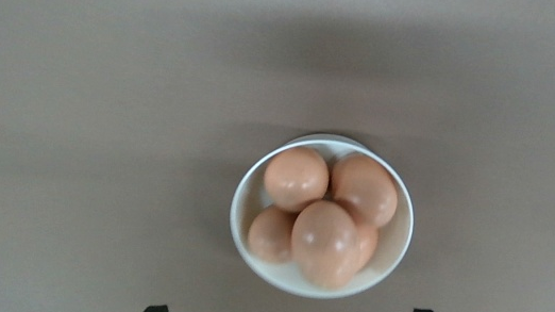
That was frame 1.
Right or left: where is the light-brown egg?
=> right
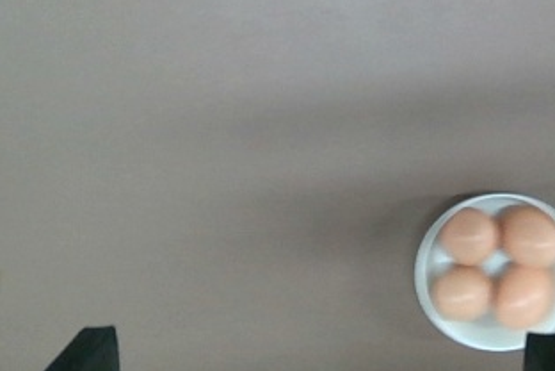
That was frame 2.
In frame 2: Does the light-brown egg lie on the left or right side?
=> right
